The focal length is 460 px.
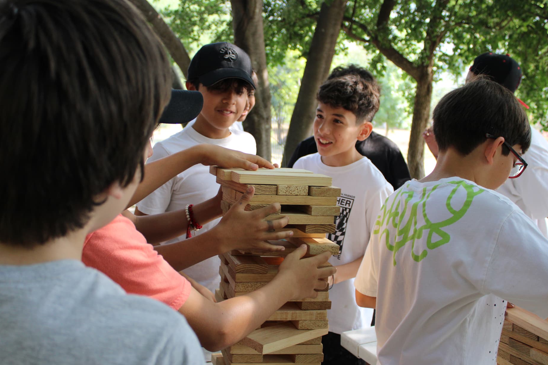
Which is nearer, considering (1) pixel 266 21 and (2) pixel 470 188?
(2) pixel 470 188

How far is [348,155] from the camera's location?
314 centimetres

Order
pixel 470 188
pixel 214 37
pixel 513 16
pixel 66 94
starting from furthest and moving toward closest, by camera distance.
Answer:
pixel 214 37, pixel 513 16, pixel 470 188, pixel 66 94

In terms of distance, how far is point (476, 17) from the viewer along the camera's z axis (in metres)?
7.52

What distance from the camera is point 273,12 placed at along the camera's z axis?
8.32m

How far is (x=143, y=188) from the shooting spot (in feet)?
6.10

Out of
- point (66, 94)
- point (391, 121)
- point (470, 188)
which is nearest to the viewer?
point (66, 94)

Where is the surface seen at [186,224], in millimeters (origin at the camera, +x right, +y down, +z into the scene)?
(-402, 194, 2126)

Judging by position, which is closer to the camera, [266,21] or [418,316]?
[418,316]

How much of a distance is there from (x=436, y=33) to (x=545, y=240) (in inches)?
277

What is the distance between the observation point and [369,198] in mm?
2909

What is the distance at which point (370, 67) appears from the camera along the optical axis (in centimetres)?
877

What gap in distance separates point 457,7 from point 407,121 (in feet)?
23.6

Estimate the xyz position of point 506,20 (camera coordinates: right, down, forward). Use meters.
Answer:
(3.67, -2.56, 7.42)

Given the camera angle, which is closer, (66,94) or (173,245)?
(66,94)

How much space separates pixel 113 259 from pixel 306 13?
7.71m

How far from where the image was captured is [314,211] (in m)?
1.68

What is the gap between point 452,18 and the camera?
7701mm

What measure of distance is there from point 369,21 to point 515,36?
8.26 feet

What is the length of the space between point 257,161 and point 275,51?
299 inches

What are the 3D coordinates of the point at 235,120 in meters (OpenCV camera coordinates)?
(-0.26, -0.41, 3.09)

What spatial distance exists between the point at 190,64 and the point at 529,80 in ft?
22.2

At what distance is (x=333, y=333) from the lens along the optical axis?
3013 mm
